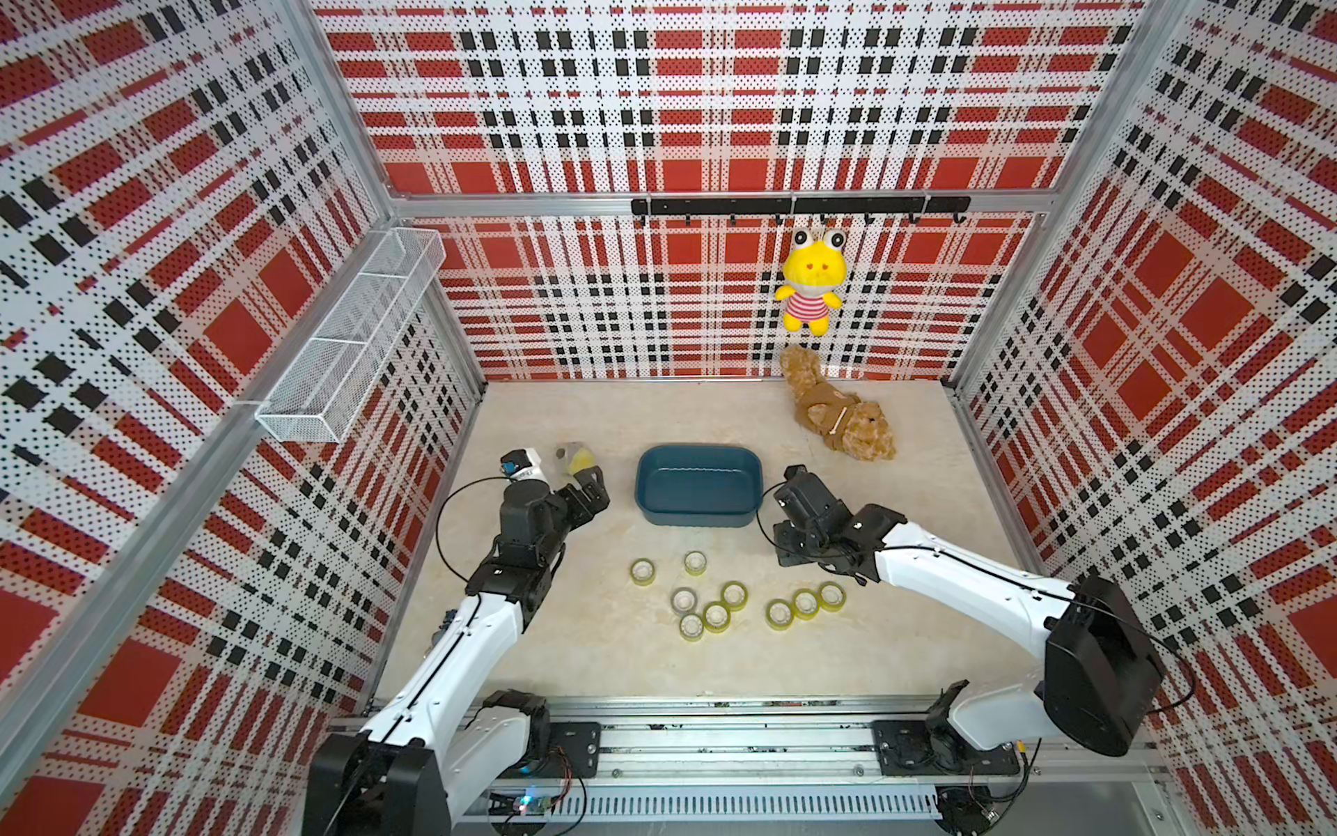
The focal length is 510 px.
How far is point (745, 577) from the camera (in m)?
0.925
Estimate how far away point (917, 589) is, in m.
0.559
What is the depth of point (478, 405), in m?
1.248
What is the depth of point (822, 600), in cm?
88.3
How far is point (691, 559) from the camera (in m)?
0.942
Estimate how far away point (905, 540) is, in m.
0.571
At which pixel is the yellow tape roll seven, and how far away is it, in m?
(780, 615), 0.877 m
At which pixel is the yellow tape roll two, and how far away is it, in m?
(695, 563), 0.939 m
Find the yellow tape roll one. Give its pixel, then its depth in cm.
(642, 572), 92.4 cm
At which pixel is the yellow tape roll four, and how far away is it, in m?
(734, 595), 0.904 m
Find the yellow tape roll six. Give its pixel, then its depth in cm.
(716, 616), 87.9 cm
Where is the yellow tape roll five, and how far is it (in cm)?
(691, 628), 86.9 cm
